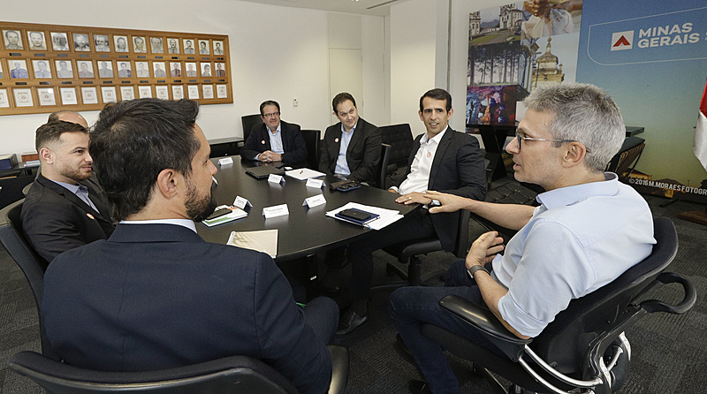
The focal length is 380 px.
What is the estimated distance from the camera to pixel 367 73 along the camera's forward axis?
7957mm

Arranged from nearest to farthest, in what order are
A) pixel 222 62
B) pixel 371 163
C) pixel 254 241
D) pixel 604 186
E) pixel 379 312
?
pixel 604 186 < pixel 254 241 < pixel 379 312 < pixel 371 163 < pixel 222 62

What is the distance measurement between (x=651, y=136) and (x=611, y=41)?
3.98ft

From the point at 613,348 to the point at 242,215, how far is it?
1734 millimetres

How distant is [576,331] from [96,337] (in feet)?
4.21

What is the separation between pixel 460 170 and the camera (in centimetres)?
258

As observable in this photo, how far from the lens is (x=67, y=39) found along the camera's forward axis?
4.92 meters

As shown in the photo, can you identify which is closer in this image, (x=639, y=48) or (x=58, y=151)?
(x=58, y=151)

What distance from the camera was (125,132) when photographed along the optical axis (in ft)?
3.01

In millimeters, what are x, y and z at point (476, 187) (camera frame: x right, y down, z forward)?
(815, -61, 2521)

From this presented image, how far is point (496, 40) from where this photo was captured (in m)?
5.59

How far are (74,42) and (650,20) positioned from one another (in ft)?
22.9

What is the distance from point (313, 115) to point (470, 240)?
4.60 metres

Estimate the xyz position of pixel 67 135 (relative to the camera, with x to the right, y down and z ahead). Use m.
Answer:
(-1.49, -0.32, 1.99)

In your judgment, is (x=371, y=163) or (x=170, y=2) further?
(x=170, y=2)

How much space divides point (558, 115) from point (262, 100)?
6061 mm

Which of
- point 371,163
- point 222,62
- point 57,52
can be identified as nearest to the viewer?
point 371,163

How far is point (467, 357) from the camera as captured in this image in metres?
1.41

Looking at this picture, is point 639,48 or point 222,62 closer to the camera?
point 639,48

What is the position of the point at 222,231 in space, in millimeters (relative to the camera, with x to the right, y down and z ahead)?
(-643, 167, 1867)

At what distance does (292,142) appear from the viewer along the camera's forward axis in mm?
4430

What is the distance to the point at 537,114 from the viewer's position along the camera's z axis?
133cm

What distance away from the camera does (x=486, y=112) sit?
5.87 m
